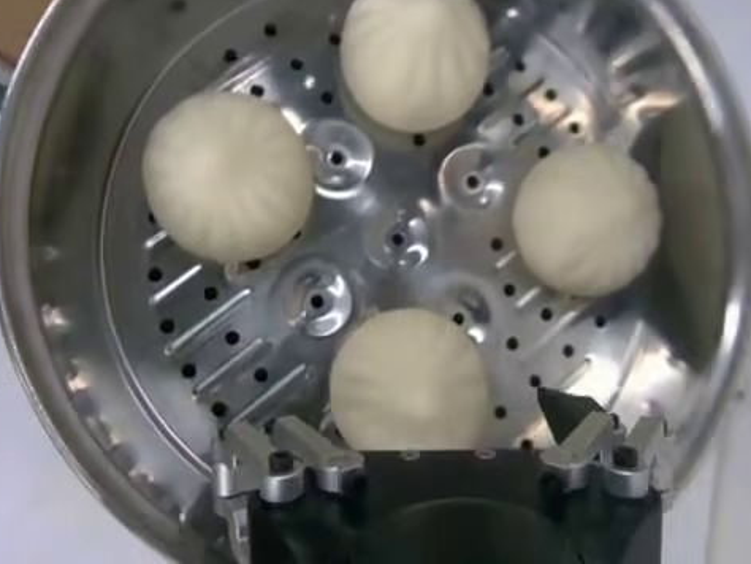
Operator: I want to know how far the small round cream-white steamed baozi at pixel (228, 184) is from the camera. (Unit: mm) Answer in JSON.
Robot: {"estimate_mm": 209}
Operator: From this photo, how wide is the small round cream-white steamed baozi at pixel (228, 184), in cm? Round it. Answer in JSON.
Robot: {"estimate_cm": 7}
